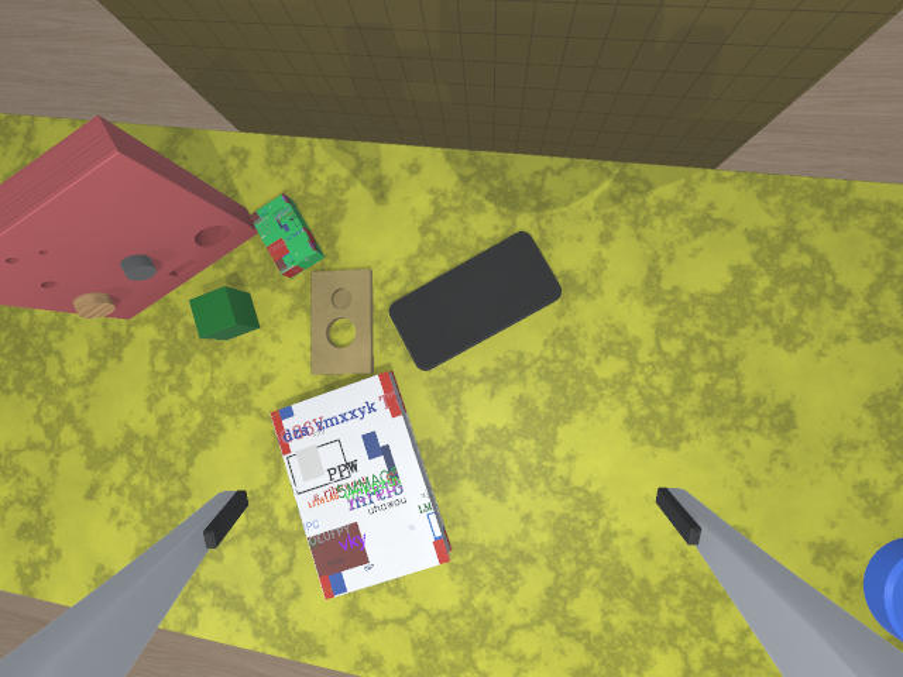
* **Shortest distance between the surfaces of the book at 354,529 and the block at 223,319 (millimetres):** 88
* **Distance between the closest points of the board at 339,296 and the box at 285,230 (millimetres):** 9
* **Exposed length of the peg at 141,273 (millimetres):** 12
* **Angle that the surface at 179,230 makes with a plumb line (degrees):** 0
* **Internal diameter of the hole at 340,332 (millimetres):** 31
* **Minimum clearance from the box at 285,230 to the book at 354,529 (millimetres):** 126
